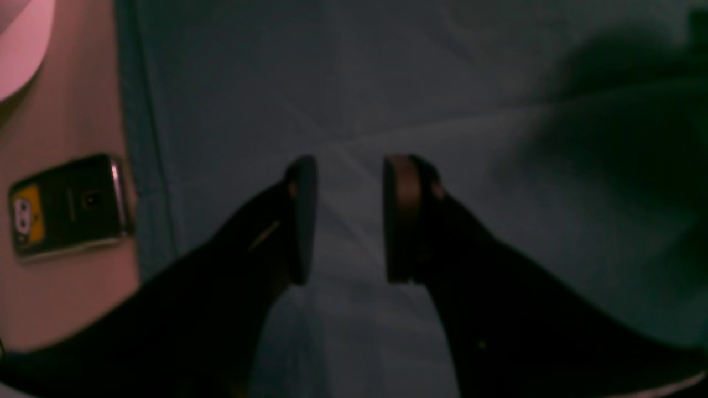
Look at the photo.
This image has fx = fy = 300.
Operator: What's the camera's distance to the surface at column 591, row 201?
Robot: The depth is 159 millimeters.
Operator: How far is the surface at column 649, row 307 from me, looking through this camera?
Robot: 152 millimeters from the camera.
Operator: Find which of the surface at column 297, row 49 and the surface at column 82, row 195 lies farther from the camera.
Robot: The surface at column 82, row 195 is more distant.
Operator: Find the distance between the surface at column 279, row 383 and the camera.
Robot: It's roughly 207 millimeters from the lens.
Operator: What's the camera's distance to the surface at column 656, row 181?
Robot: 151 millimeters or so.
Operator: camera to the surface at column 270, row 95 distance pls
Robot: Looks like 206 millimeters.
